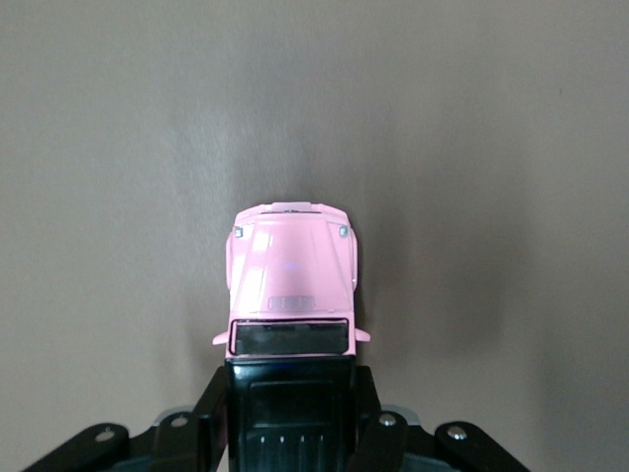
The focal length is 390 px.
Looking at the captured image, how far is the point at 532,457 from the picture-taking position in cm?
17.9

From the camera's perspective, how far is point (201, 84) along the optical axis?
0.169 meters

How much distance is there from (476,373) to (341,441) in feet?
0.257

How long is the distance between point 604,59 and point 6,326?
0.295m

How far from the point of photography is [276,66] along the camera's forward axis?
0.169m

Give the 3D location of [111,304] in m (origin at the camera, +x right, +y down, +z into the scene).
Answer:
(-0.093, 0.031, 0.174)

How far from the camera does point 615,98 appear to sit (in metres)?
0.170

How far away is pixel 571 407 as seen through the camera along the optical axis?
0.583 ft

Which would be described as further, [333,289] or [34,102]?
[34,102]

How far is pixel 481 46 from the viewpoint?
168 millimetres

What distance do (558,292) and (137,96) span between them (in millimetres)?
210

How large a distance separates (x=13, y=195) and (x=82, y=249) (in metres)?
0.039

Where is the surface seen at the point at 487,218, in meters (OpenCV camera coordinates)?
(0.078, -0.008, 0.173)

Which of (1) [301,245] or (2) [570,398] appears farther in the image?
(2) [570,398]

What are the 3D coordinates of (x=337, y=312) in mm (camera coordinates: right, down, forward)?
(9, 29, 146)

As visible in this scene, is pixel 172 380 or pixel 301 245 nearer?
pixel 301 245

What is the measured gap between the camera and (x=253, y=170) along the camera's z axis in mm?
171

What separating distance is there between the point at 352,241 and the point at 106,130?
4.68 inches

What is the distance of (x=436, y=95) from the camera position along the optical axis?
0.556ft

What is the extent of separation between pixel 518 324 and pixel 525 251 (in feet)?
0.112

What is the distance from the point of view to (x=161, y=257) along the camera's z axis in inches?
6.82
